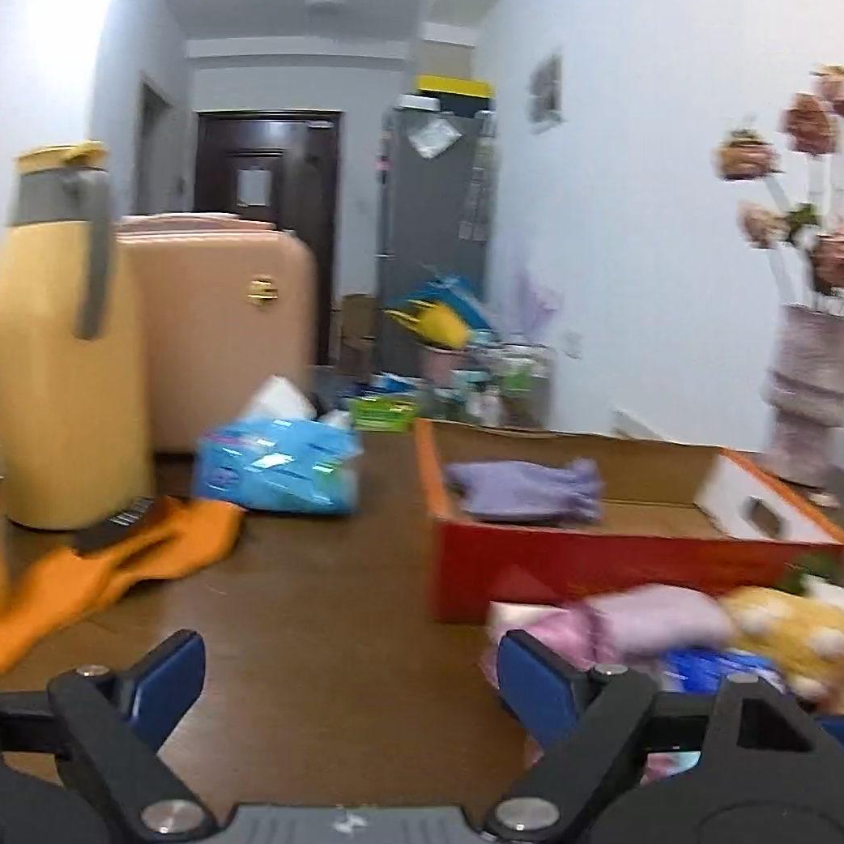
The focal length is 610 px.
the blue packet seen at [258, 464] grasp width: 0.080 m.
the blue packet seen at [258, 464] measured length: 0.134 m.
the red cardboard box seen at [690, 515] distance from lens: 0.557 m.
the fluffy lilac cloth seen at [519, 493] distance from viewpoint: 0.510 m.
estimated depth of the blue packet seen at [258, 464]: 0.504 m.
